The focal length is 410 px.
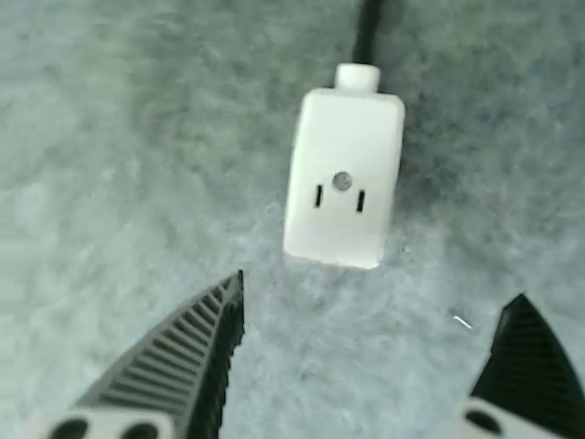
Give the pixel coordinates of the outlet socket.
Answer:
(346, 178)

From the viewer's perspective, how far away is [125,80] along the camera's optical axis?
133 millimetres

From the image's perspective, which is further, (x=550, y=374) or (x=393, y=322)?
(x=393, y=322)

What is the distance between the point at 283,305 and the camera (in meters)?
0.155

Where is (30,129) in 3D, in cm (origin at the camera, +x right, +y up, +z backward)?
(-8.9, 3.1, -14.2)

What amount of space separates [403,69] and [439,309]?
83 mm

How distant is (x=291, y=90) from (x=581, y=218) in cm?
10.1

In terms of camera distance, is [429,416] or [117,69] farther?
[429,416]

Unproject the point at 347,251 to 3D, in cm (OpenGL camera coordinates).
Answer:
(1.7, -0.9, -12.2)

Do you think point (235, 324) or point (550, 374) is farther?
point (235, 324)

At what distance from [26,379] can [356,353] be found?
5.68 inches

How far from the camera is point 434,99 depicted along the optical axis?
0.125 m

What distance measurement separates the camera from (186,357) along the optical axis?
91mm

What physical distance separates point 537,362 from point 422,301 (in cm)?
5.8

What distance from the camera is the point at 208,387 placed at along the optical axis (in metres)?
0.088

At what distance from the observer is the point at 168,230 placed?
14.9 cm

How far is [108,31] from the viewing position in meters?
0.129

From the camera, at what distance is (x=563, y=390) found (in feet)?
0.264
